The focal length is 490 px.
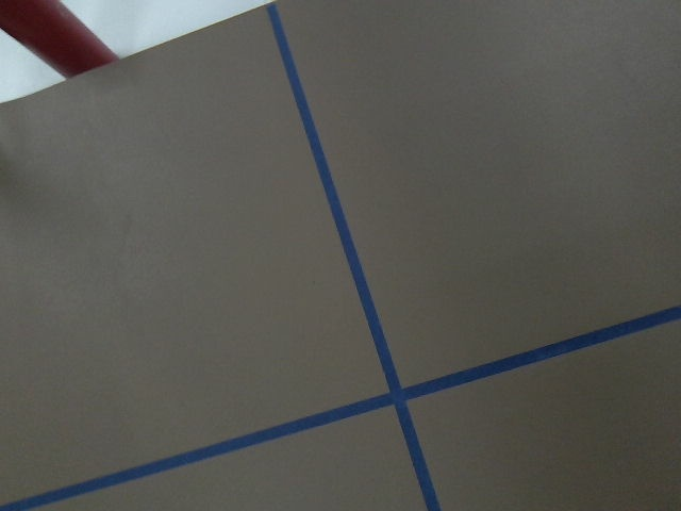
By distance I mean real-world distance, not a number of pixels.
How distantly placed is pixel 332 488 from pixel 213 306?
184 mm

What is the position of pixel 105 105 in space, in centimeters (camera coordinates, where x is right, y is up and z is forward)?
(-23.5, 15.3, 49.5)

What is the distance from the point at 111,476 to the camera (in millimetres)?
428

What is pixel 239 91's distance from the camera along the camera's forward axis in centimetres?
47.7

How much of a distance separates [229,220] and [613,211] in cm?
33.1

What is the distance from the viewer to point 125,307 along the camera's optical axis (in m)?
0.454

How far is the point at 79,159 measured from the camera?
48.8 centimetres

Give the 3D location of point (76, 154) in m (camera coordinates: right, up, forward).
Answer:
(-0.262, 0.102, 0.489)

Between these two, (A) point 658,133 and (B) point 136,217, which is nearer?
(A) point 658,133

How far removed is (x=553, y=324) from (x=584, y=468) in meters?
0.111

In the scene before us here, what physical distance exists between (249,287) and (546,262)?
254 millimetres

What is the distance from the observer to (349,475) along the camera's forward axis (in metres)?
0.401

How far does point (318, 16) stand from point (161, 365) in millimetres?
360

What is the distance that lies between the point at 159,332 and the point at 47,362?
0.366ft

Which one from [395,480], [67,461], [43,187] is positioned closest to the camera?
[395,480]

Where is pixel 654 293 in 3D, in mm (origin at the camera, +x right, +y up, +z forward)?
(250, -28, 393)

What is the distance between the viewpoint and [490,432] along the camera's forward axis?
0.392 m

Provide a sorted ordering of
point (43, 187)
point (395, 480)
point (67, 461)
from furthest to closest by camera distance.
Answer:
point (43, 187) > point (67, 461) > point (395, 480)

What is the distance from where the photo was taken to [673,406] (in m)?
0.376

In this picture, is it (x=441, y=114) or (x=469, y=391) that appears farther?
(x=441, y=114)

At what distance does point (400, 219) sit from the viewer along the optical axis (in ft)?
1.420

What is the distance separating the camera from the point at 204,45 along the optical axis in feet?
1.615
